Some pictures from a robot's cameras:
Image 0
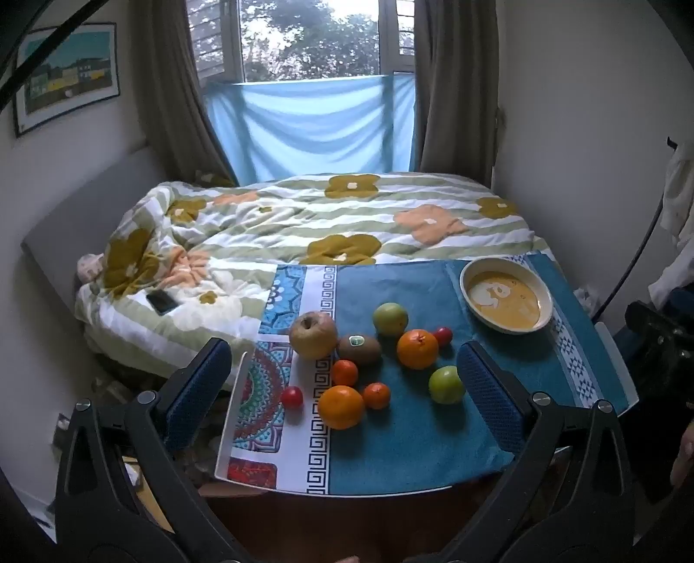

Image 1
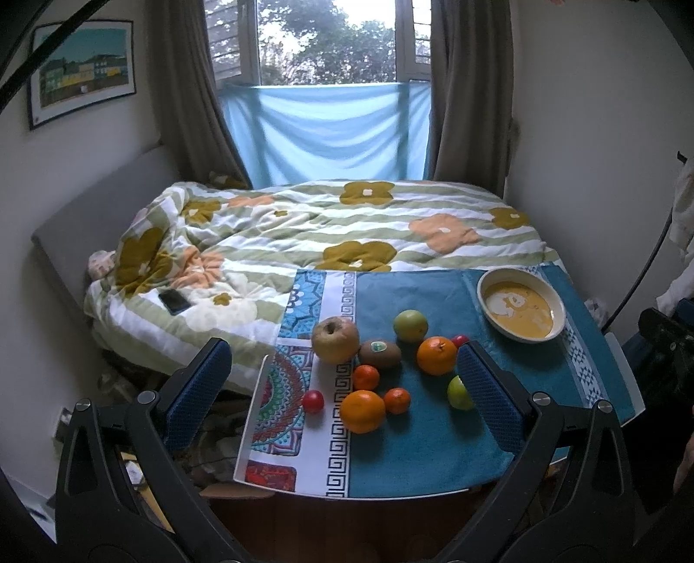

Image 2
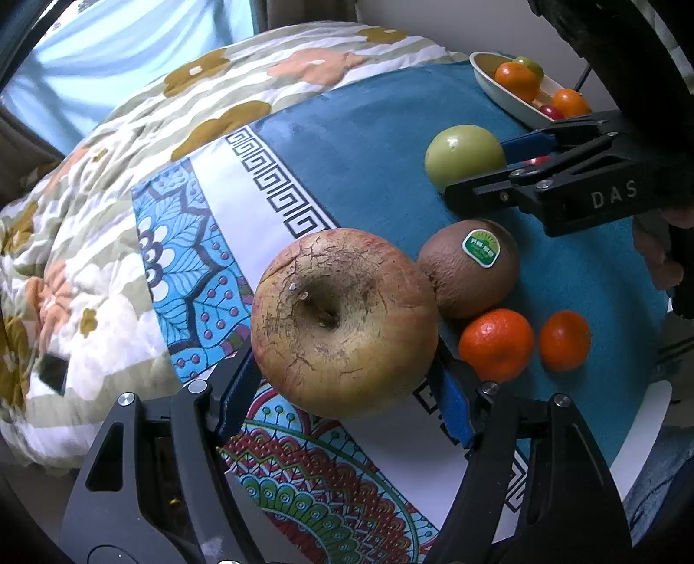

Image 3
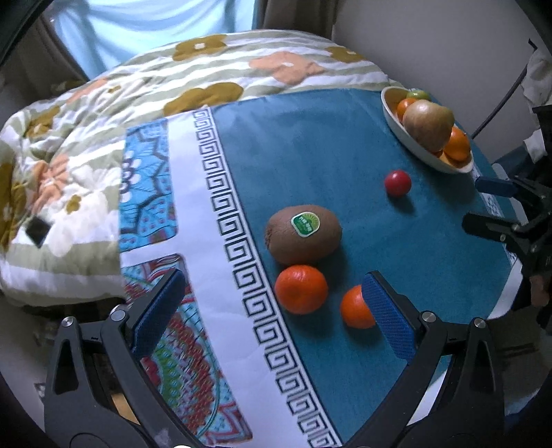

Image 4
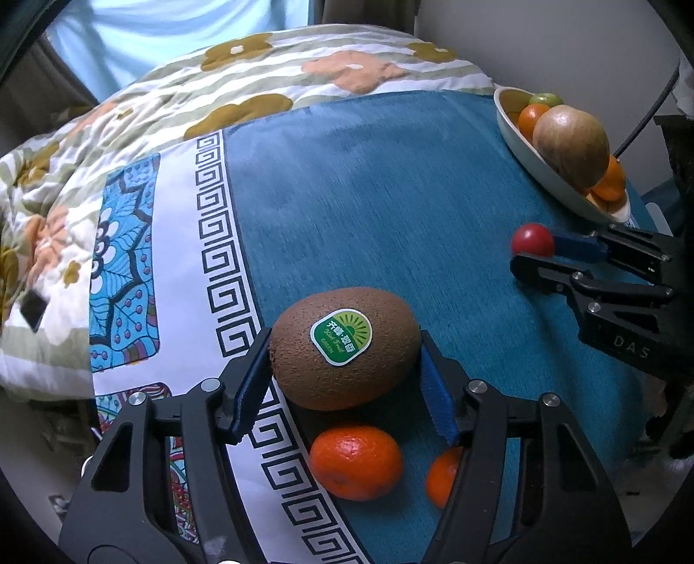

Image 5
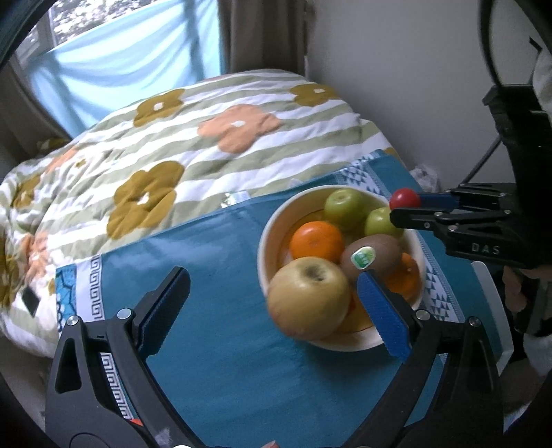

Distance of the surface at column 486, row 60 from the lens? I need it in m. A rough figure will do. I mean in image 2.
0.25 meters.

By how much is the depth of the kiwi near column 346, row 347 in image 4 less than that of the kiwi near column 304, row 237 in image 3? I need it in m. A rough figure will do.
0.06 meters.

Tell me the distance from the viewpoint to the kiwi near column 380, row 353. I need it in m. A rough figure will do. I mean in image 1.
0.36 meters.

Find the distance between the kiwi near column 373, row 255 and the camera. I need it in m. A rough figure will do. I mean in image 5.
0.17 meters.

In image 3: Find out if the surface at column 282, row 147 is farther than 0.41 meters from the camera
No.

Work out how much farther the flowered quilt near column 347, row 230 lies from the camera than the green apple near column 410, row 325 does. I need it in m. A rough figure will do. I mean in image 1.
0.67 meters.

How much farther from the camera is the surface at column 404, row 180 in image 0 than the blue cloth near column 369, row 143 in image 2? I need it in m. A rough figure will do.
1.11 meters.

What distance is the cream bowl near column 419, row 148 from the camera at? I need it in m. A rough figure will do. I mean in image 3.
0.22 meters.

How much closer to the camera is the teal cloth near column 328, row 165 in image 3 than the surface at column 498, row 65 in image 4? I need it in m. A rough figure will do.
0.48 meters.

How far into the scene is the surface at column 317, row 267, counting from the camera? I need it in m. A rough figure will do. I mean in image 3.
0.18 meters.

